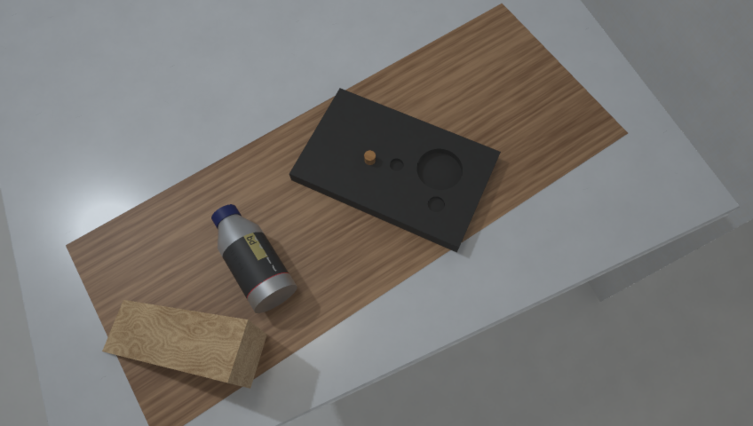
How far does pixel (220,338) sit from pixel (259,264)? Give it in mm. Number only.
85
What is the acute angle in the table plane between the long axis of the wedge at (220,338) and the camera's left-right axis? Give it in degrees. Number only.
13
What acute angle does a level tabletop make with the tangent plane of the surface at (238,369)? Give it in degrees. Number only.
90
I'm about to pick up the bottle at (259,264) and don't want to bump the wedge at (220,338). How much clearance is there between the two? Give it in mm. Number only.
16
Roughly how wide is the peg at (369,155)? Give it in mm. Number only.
13
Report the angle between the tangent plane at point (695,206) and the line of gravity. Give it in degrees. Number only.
90
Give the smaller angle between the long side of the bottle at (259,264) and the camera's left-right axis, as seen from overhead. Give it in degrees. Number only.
56
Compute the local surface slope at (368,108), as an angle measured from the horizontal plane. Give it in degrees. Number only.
0
